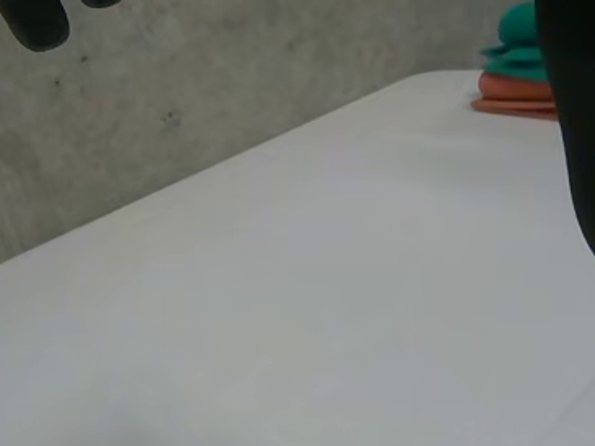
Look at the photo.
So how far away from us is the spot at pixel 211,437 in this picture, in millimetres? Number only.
322

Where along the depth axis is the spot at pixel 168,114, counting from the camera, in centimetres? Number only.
74.0

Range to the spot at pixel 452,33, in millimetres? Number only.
1044

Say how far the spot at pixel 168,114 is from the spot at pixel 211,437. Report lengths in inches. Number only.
19.3

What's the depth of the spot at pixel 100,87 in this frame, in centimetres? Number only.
68.3

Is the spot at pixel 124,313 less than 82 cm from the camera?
Yes

